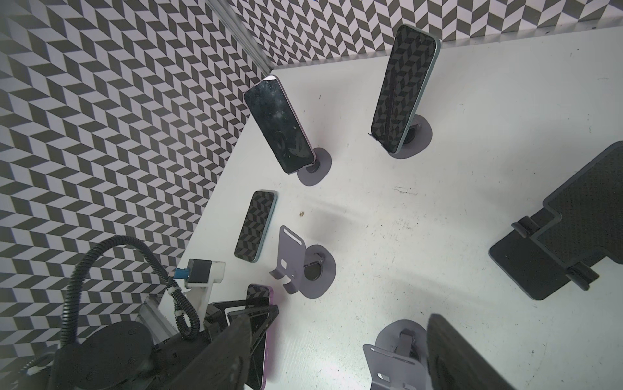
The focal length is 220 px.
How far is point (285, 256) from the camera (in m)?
0.33
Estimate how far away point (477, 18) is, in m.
0.38
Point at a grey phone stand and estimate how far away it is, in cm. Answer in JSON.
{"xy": [319, 266], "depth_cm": 38.3}
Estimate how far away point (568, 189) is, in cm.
19.2
